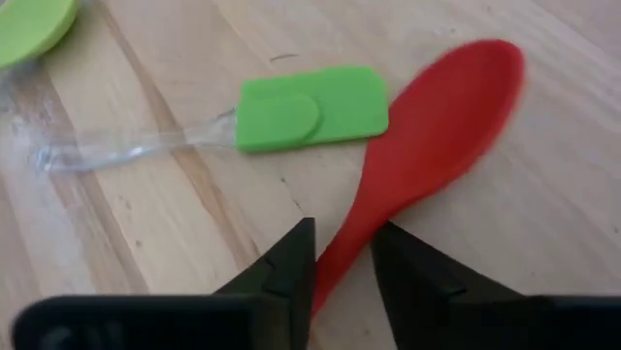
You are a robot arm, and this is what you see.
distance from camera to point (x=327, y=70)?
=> Its depth is about 100 millimeters.
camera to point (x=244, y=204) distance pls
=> It's about 93 millimeters away.
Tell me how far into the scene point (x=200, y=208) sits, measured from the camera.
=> That's 95 millimeters.
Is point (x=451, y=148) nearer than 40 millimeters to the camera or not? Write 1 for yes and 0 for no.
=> 0
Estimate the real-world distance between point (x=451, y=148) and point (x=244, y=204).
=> 60 millimeters or so.
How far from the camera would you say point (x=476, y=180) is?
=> Roughly 85 millimeters.
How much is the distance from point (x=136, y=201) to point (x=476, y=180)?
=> It's about 101 millimeters.
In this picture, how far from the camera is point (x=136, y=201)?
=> The depth is 98 millimeters.
